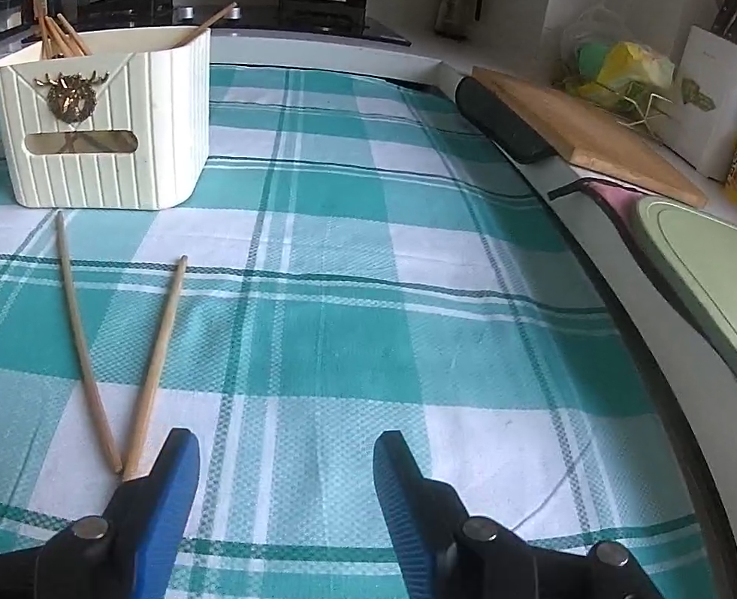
### Tell me which of the spot at (262,395) and the spot at (426,102) is more distant from the lens.
Looks like the spot at (426,102).

### Checking: how far is the spot at (67,29) from my camera right now?
About 30.8 centimeters.

### Which has the larger depth value, the spot at (616,185) or the spot at (427,152)?
It would be the spot at (427,152).

### In this picture, how far from the camera is the spot at (434,307)?
Around 29.5 centimeters.

### distance camera the spot at (517,124)
I'd say 47.8 centimeters.

### Tell me the distance between the spot at (517,124) and the spot at (67,29).
Around 47.4 centimeters.

### The spot at (616,185) from the spot at (434,307), distance?
Around 23.5 centimeters.

